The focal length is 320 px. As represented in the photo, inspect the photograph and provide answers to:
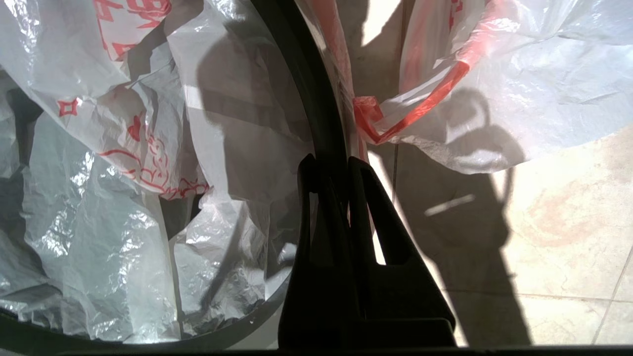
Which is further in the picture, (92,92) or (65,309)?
(65,309)

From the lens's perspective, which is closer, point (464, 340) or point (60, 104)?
point (60, 104)

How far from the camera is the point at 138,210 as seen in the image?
18.4 cm

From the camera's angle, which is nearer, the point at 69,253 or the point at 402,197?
the point at 69,253

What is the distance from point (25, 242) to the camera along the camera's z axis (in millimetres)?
188

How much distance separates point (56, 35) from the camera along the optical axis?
0.132 meters

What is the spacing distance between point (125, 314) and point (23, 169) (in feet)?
0.350

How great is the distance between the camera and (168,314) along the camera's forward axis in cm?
17.7

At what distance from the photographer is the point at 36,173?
189 mm

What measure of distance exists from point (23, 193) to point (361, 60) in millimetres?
306

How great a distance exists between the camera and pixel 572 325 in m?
0.458

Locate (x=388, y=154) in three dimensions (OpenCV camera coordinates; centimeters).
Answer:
(8.8, -3.1, 39.5)

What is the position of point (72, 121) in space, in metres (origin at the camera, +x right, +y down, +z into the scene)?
(-0.113, -0.027, 0.146)

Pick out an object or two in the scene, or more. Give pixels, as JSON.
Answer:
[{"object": "thin grey hoop", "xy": [299, 74]}]

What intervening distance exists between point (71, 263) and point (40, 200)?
0.043 metres

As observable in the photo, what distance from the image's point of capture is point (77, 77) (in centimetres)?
14.2

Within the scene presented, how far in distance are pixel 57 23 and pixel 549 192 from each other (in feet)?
1.542

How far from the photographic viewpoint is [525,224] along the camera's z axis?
40.5cm
